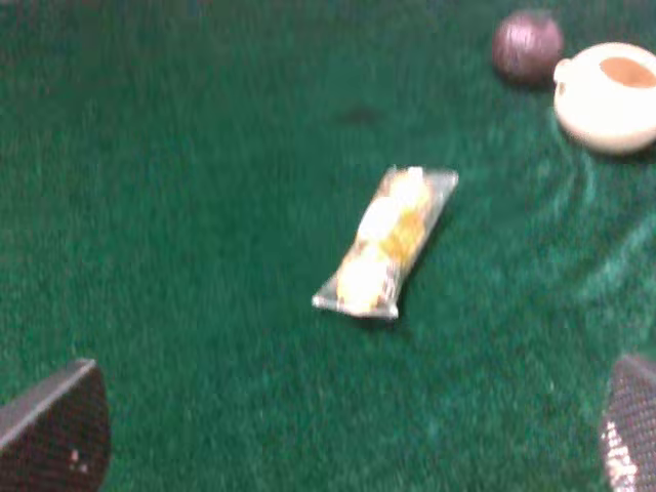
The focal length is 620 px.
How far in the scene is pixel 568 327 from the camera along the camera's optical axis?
411 mm

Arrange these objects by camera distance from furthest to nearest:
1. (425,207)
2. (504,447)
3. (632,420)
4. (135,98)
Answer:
1. (135,98)
2. (425,207)
3. (504,447)
4. (632,420)

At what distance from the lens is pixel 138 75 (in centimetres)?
50.9

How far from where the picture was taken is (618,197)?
47.6 centimetres

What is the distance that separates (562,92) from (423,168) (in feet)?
0.41

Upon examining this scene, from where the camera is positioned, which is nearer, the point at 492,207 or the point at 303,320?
the point at 303,320

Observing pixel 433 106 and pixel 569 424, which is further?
pixel 433 106

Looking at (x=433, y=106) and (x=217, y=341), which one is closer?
(x=217, y=341)

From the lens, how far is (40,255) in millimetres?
411

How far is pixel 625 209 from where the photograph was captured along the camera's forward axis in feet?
1.54

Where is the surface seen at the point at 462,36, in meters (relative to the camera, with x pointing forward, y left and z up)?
(0.568, -0.122, 0.186)

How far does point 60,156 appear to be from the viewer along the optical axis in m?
0.46

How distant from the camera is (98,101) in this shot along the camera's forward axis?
49.0 centimetres

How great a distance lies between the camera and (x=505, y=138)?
0.50 meters

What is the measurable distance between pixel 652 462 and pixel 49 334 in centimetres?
36.1

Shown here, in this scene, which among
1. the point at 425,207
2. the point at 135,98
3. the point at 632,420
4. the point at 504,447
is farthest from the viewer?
the point at 135,98

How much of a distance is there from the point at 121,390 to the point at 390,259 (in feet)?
0.59

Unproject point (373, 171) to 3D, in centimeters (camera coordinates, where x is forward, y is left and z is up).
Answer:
(47.2, -3.5, 5.4)

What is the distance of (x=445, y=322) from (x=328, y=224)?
0.346 feet

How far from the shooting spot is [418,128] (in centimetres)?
50.1

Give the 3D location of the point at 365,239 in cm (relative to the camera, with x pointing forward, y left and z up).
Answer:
(40.0, -2.4, 0.2)

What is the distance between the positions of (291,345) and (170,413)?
8.1 centimetres

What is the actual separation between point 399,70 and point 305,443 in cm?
32.7
